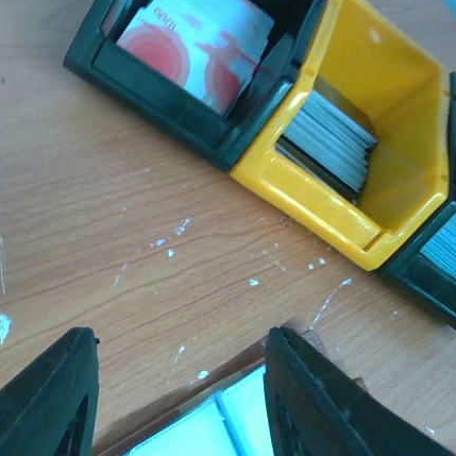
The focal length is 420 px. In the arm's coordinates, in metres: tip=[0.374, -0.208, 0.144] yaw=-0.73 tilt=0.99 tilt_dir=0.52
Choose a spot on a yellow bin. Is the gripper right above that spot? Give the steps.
Yellow bin: at (360, 54)
Going straight down, the gripper lands at: (66, 388)
Gap right in the image ≈ 0.198 m
Gap up in the image ≈ 0.252 m
Image right, in the arm's axes = (cos(yaw), sin(yaw)) = (cos(-0.73), sin(-0.73)) = (0.745, -0.667)
Image up, in the arm's axes = (-sin(yaw), cos(yaw)) = (0.667, 0.745)
Move = gap right · image right + gap up · image up = 0.198 · (0.745, -0.667) + 0.252 · (0.667, 0.745) = (0.316, 0.056) m
Goal = tip + move = (0.374, -0.208) + (0.316, 0.056) = (0.690, -0.152) m
Length of the move = √(0.316² + 0.056²) = 0.321 m
Lined up (within 0.02 m)? 0.321 ≥ 0.02, so no
